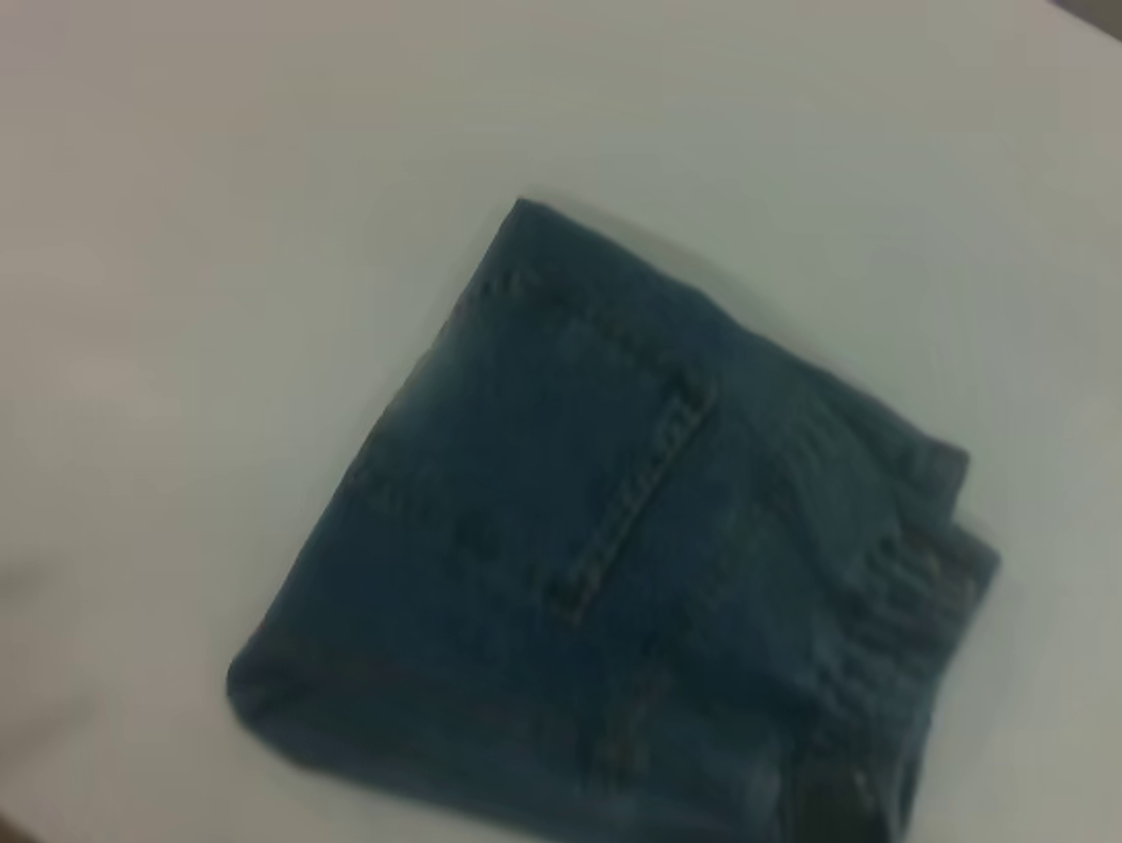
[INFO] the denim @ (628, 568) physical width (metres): 0.282
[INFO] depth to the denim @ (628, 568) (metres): 0.548
